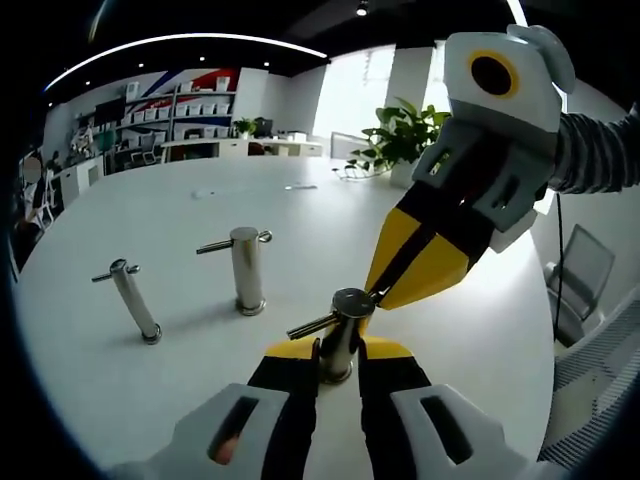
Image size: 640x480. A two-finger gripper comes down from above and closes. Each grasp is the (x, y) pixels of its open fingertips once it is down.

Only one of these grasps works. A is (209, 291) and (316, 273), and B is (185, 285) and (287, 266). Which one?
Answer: B

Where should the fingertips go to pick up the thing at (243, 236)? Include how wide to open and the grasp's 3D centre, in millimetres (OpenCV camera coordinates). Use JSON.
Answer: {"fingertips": [[226, 263], [268, 279]], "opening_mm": 36, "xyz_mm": [-61, 19, 139]}

